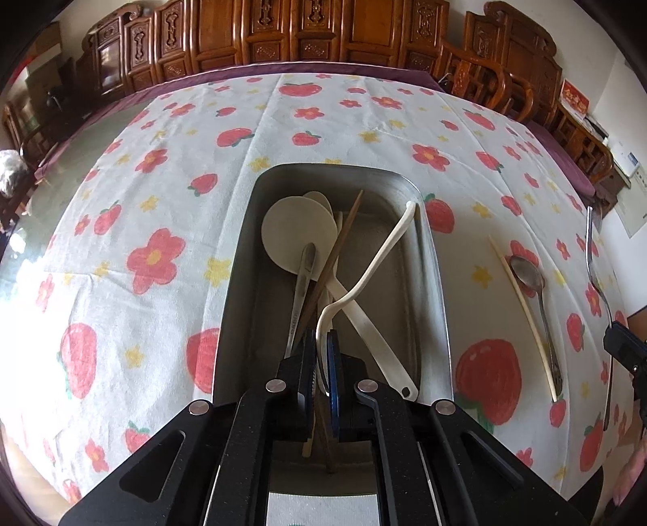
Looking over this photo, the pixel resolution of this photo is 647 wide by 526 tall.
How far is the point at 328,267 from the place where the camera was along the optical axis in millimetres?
173

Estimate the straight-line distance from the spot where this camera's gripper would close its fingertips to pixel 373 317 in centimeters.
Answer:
6.3

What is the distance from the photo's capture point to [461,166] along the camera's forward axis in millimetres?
279

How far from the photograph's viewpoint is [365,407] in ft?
0.240

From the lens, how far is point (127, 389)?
0.461ft

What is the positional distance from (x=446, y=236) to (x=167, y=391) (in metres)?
0.279

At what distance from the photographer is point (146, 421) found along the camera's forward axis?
0.433ft

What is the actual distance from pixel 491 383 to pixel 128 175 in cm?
48.9

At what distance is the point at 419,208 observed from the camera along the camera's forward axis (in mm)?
165

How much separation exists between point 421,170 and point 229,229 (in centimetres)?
22.5

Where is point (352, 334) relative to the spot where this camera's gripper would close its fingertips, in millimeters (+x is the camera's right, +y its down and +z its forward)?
(21, 7, 44)

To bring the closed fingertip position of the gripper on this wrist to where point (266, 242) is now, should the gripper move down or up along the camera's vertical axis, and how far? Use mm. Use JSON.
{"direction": "up", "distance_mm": 59}

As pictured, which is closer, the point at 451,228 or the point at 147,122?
the point at 451,228

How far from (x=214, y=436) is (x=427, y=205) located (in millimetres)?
259

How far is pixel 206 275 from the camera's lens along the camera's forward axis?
0.191 m

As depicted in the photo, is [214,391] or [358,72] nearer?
[214,391]

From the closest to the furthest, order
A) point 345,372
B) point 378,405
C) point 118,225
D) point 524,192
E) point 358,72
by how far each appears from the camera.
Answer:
point 378,405 → point 345,372 → point 118,225 → point 524,192 → point 358,72

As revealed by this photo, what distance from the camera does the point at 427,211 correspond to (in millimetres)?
234

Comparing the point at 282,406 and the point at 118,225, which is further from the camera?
the point at 118,225

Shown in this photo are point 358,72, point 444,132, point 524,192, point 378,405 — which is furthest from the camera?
point 358,72

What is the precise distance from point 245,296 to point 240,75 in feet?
3.247

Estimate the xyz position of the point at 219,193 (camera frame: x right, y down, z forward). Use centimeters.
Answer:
(-10.8, -8.5, 23.3)

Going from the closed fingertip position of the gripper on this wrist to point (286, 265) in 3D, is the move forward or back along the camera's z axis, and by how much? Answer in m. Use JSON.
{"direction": "forward", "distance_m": 0.047}

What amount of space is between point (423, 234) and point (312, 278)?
3.29 inches

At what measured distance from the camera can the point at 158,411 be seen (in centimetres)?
13.7

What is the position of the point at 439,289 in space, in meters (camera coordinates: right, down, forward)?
(0.068, 0.008, 0.134)

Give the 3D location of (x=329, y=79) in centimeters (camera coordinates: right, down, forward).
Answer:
(1.3, -40.9, 40.2)
